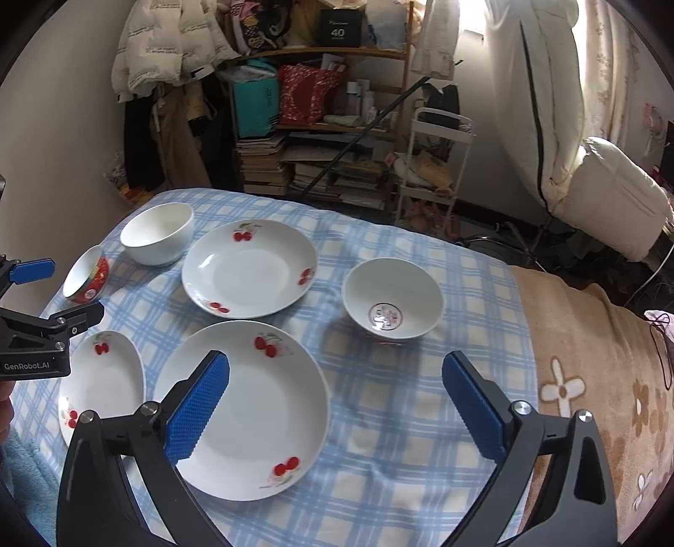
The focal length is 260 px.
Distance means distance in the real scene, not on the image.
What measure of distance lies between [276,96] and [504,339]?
1034 millimetres

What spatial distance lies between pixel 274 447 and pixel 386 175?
1058 mm

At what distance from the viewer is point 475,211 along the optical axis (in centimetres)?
120.3

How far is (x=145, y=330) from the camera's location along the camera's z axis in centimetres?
27.8

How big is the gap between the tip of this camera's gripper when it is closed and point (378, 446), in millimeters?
155

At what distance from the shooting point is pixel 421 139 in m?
0.861

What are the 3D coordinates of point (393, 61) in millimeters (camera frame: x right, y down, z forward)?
(243, -919, 789)

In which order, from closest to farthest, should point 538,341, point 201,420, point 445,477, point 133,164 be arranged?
point 201,420 < point 445,477 < point 538,341 < point 133,164

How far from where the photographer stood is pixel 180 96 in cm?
74.1

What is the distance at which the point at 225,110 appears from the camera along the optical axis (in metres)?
0.961

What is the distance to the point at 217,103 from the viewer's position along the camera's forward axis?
0.908 meters

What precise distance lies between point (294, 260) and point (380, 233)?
154 mm

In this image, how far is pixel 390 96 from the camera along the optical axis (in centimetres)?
89.1

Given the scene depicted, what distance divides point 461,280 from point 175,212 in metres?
0.491

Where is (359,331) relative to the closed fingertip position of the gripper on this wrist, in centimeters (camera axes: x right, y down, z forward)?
(2.7, 2.5, 16.9)

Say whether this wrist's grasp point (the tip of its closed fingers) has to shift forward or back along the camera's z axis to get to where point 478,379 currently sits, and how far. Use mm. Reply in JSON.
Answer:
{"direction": "back", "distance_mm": 51}

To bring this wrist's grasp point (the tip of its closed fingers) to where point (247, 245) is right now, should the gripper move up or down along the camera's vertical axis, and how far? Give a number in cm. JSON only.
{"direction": "up", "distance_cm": 8.9}

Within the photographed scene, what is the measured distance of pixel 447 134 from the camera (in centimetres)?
62.2

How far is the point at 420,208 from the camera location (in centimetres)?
107.1

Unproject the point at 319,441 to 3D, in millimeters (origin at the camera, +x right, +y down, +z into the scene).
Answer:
(-15, 140, 193)

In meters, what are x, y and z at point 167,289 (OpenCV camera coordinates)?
(-0.246, 0.016, 0.322)

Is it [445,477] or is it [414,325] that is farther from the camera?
[414,325]

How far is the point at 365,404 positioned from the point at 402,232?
30.1 centimetres

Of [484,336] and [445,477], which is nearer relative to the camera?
[445,477]

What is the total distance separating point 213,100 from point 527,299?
1.331m

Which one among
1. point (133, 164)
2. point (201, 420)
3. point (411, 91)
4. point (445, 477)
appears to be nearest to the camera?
point (201, 420)

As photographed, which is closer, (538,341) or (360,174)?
(538,341)
